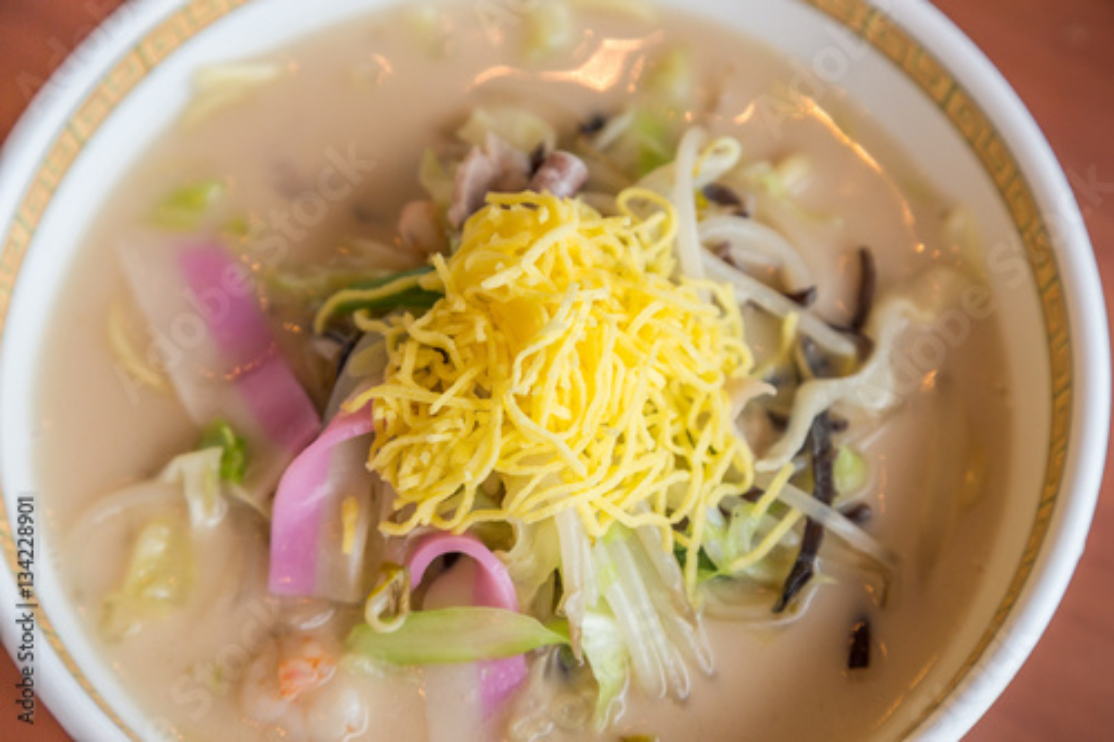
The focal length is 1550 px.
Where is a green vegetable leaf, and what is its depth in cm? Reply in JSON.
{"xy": [455, 636], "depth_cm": 27.9}
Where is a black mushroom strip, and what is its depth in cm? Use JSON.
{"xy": [812, 526], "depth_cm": 29.4}
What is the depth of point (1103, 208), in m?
0.336
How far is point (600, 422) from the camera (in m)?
0.273
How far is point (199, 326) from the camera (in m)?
0.306
